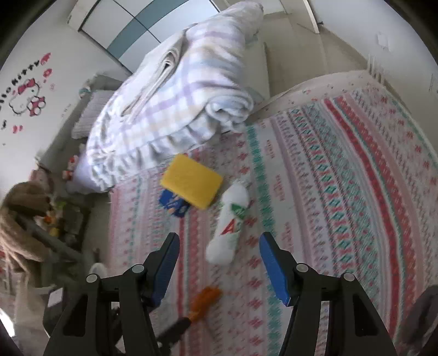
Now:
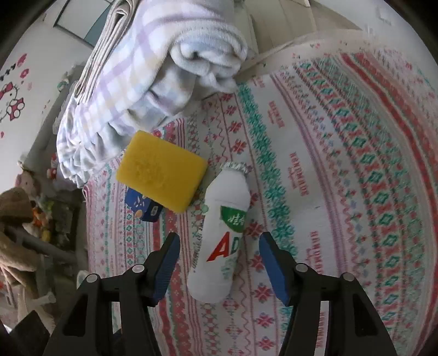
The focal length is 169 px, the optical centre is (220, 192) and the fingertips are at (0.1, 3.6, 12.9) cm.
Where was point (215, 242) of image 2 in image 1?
[225, 225]
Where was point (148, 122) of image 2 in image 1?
[182, 146]
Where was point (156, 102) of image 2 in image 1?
[190, 133]
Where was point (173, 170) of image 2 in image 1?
[201, 182]
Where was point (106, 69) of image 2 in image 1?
[152, 102]
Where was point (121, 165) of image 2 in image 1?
[165, 175]
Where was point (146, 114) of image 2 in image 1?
[181, 140]
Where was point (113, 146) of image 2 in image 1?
[151, 160]
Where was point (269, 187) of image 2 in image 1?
[261, 196]
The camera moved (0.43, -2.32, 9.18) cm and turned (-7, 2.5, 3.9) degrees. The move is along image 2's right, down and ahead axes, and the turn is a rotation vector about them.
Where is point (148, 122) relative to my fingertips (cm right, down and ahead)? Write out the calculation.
Match in image 1: (182, 146)
Lens distortion: too large to triangulate
Depth ~ 20.2 cm
Right of the camera ~ -9.8 cm
Down from the camera ~ -9.5 cm
From the fingertips = (right, down, depth) - fingertips = (-9.8, -9.5, 20.2) - (0.1, 3.6, 12.9) = (-9.9, -13.1, 7.3) cm
Is that point where the fingertips would close? no
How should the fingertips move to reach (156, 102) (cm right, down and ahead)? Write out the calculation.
Match in image 1: (190, 133)
Lens distortion: too large to triangulate
Depth ~ 16.9 cm
Right of the camera ~ -7.5 cm
Down from the camera ~ -10.7 cm
From the fingertips = (right, down, depth) - fingertips = (-7.5, -10.7, 16.9) - (0.1, 3.6, 12.9) = (-7.6, -14.3, 4.0) cm
Is that point where the fingertips would close? no
